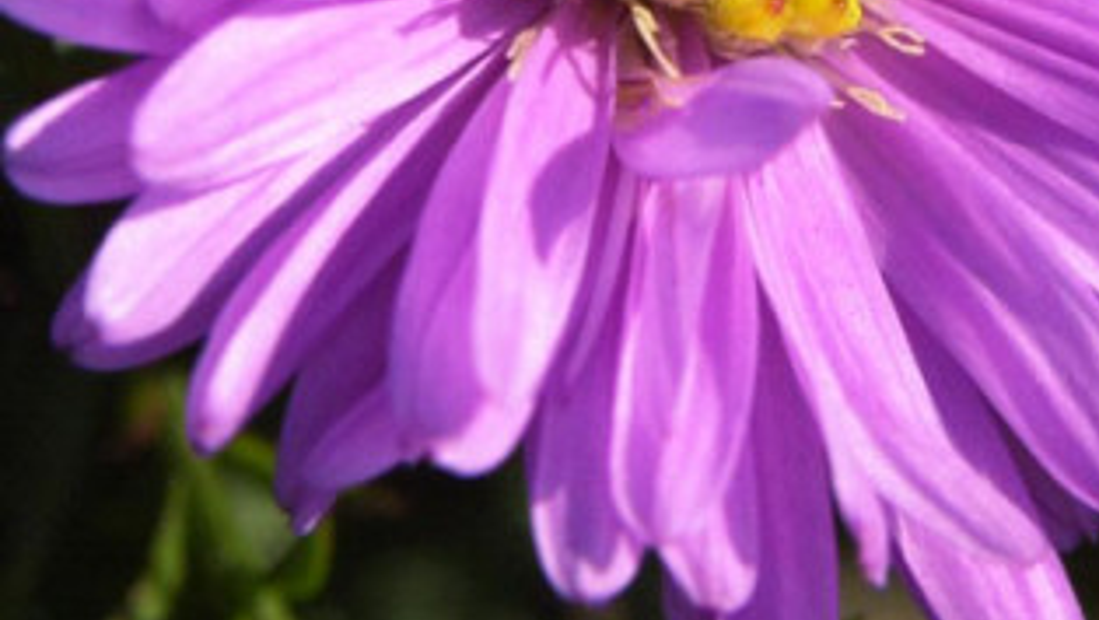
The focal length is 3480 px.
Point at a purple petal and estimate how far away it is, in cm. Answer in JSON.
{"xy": [502, 253], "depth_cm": 7.7}
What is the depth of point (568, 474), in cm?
7.7
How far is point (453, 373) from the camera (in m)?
0.076
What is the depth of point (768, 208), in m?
0.084
